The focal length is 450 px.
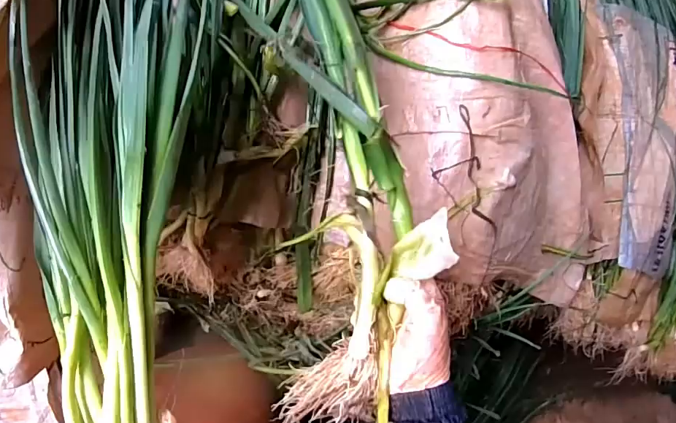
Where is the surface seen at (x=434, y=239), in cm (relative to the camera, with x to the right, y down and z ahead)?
(7.6, 2.0, 34.9)

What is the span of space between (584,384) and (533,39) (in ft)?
5.03

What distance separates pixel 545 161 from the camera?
518 mm

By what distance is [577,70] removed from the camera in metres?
0.59

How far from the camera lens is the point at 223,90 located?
1.557 ft

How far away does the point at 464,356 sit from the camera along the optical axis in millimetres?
794

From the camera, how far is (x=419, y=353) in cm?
32.7

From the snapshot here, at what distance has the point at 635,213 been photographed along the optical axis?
0.64 meters

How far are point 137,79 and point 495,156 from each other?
351mm

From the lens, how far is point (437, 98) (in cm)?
44.8

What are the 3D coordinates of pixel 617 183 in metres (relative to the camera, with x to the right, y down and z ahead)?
(0.489, -0.064, 0.667)

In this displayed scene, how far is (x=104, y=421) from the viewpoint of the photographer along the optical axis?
9.53 inches

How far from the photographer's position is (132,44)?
1.092 feet

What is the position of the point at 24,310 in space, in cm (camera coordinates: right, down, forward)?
(-30.9, 9.2, 35.8)
